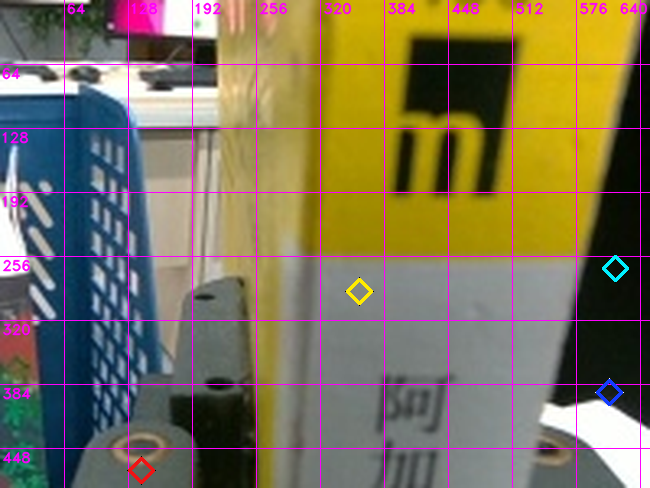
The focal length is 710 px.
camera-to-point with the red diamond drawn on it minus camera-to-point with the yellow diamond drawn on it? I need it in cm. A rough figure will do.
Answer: 2
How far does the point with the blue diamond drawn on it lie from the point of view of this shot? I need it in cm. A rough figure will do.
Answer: 143
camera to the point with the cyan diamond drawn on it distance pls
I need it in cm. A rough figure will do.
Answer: 140
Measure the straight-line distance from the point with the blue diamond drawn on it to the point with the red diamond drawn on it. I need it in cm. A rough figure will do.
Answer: 150
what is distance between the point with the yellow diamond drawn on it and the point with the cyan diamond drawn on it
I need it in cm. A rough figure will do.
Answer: 146
